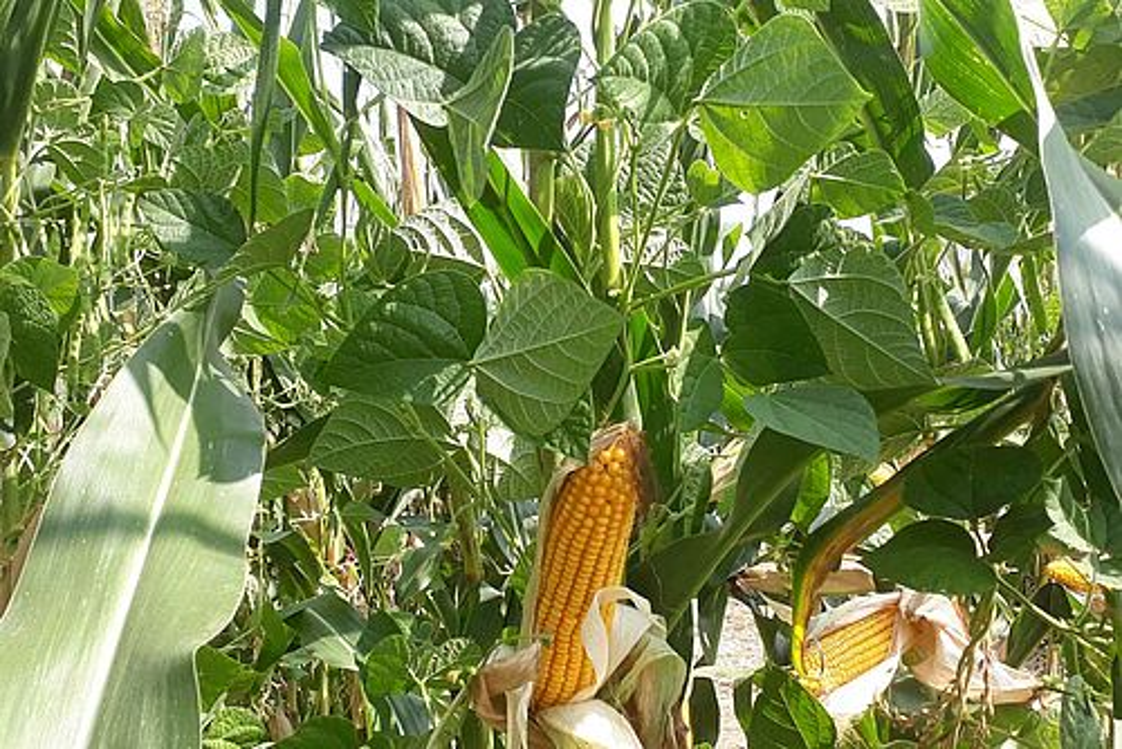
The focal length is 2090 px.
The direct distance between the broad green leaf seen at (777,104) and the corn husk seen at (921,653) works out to 2 feet.
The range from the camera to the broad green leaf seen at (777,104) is 4 feet.
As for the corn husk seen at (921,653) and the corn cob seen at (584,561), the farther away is the corn husk.
